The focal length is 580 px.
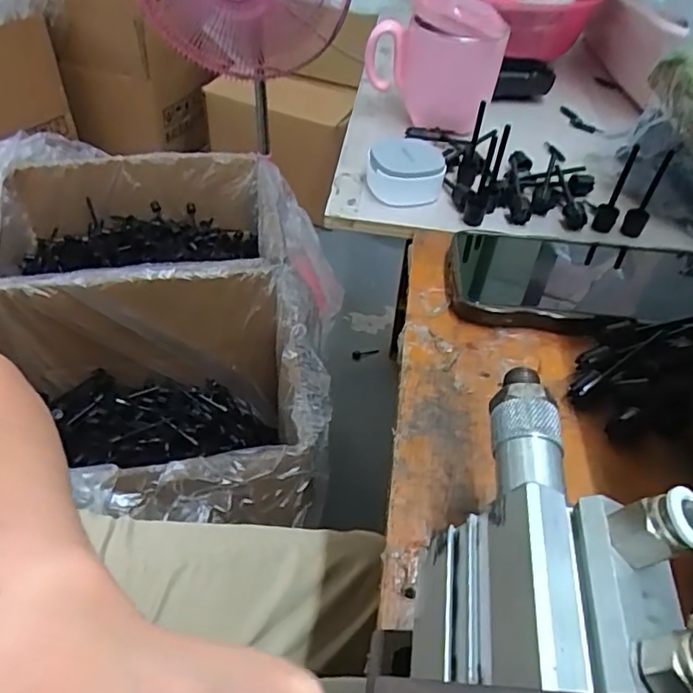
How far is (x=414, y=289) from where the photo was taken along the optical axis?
355 mm

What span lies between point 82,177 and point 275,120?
0.64 m

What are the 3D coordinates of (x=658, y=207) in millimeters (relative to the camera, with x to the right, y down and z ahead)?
(237, -105, 441)

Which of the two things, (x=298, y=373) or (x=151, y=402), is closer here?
(x=298, y=373)

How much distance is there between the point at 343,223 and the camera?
0.41m

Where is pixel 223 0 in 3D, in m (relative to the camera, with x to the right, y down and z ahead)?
(-0.182, -0.512, 0.860)

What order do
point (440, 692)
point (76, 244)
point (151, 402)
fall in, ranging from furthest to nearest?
point (76, 244), point (151, 402), point (440, 692)

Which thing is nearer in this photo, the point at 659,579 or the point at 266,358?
the point at 659,579

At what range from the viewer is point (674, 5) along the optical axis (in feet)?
1.65

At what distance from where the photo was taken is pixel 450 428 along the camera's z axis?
11.20 inches

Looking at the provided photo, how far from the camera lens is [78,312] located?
75.8cm

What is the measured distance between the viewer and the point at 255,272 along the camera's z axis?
0.77 m

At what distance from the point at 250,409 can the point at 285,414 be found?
0.919 ft

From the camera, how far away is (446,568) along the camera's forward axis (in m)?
0.17

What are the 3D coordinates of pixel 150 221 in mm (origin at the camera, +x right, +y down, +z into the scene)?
(-343, -219, 1016)

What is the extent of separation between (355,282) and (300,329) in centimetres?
77.4

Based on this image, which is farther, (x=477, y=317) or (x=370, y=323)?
(x=370, y=323)

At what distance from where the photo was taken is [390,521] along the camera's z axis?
0.815 ft

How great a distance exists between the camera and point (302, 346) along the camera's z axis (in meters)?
0.67

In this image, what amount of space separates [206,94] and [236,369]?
964 mm

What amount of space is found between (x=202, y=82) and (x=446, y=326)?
4.587 ft

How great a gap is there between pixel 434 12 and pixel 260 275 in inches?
16.09

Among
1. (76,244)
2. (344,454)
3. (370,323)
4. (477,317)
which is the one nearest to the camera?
(477,317)
